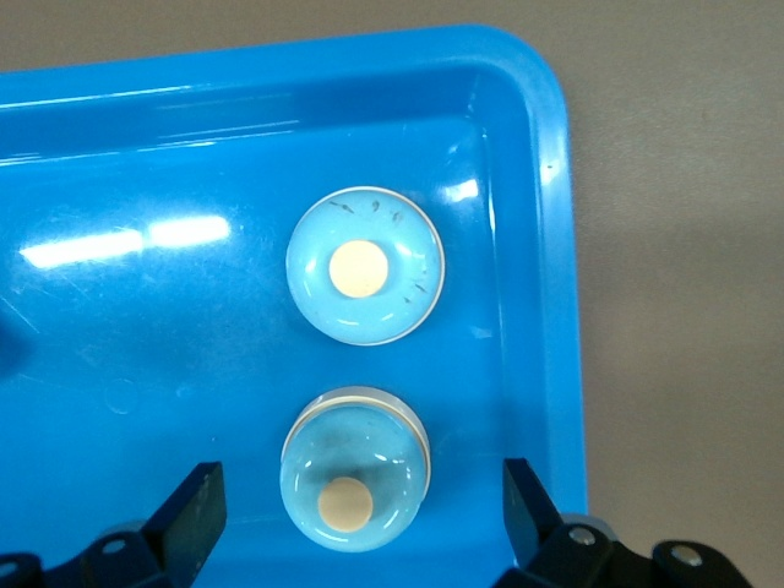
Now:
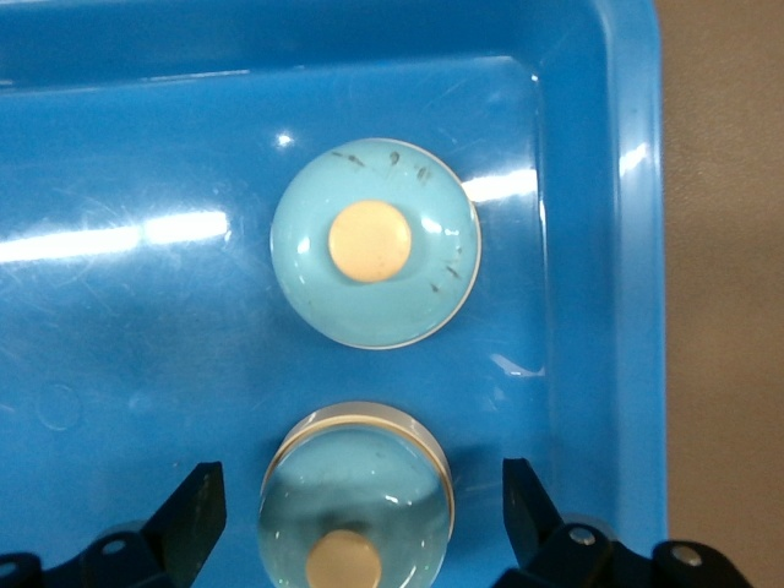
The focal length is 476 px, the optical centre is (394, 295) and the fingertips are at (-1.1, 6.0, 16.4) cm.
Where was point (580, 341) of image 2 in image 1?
[521, 329]
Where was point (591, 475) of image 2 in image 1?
[532, 430]
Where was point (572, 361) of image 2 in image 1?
[517, 345]
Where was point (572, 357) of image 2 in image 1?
[517, 341]
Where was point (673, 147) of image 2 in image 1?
[591, 183]
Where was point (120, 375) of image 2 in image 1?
[169, 370]
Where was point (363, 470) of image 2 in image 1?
[358, 435]
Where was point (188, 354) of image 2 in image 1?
[221, 352]
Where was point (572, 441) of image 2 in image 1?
[519, 405]
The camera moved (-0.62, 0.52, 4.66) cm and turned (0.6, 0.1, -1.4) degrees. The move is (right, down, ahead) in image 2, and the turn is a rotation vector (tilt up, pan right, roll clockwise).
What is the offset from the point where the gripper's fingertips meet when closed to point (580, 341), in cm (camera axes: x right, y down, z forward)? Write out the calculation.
Match in image 1: (521, 329)
Lens distortion: small
Without the rotation = (521, 329) rotated by (-0.6, -0.1, 1.4) degrees = (519, 337)
Shift in x = 519 - 580 = -61 px
Pixels from centre = 519 - 394 = 125 px
Depth = (focal length · move right - pixels from centre · move ahead) / shift = (476 · (-0.62) - 125 · 4.66) / (-61) = (-295.12 - 582.5) / (-61) = -877.62 / (-61) = 14.4 cm
Right of the camera = (x - centre x) · depth / focal length = (580 - 394) · 14.4 / 476 = 5.6 cm
Down from the camera = (y - centre y) · depth / focal length = (341 - 295) · 14.4 / 476 = 1.4 cm
From the fingertips = (right, down, depth) - fingertips = (5.6, 1.4, 14.4) - (-1.1, 6.0, 16.4) = (6.7, -4.6, -2.0) cm
Between the fingers? no
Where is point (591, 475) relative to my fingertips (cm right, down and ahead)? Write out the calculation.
Match in image 1: (532, 430)
Lens distortion: small
Without the rotation = (532, 430) rotated by (-0.6, -0.1, 1.4) degrees = (528, 439)
Shift in x = 528 - 591 = -63 px
Pixels from centre = 528 - 394 = 134 px
Depth = (focal length · move right - pixels from centre · move ahead) / shift = (476 · (-0.62) - 134 · 4.66) / (-63) = (-295.12 - 624.44) / (-63) = -919.56 / (-63) = 14.6 cm
Right of the camera = (x - centre x) · depth / focal length = (591 - 394) · 14.6 / 476 = 6.0 cm
Down from the camera = (y - centre y) · depth / focal length = (475 - 295) · 14.6 / 476 = 5.5 cm
From the fingertips = (right, down, depth) - fingertips = (6.0, 5.5, 14.6) - (-1.1, 6.0, 16.4) = (7.1, -0.5, -1.8) cm
Between the fingers? no
